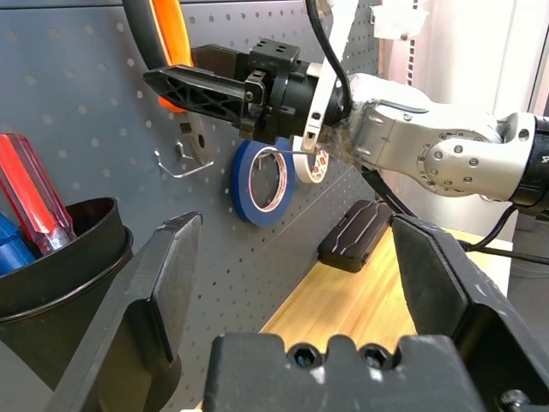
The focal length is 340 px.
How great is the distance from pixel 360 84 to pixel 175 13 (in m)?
0.145

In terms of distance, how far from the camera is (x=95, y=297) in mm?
158

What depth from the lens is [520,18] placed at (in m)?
0.771

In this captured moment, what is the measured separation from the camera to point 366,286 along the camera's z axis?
0.541 meters

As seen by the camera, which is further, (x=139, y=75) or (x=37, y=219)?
(x=139, y=75)

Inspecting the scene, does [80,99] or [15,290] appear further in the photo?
[80,99]

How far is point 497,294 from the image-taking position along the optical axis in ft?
0.255

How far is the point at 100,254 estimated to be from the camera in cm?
15.8

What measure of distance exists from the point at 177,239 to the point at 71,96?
18.9 centimetres

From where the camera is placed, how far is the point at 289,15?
420 mm

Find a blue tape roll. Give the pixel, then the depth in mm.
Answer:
[262,180], 429 mm

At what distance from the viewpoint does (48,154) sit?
0.226 metres

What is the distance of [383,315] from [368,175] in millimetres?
303

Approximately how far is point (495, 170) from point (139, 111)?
263mm

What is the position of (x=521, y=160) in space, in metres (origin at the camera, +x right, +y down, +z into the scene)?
(0.149, -0.027, 0.198)

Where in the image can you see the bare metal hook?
(181,175)

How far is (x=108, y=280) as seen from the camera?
0.532 ft

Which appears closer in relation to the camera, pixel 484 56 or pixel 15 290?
pixel 15 290

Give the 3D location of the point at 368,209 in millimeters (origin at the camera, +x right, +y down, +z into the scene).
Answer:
(198, 8, 691)
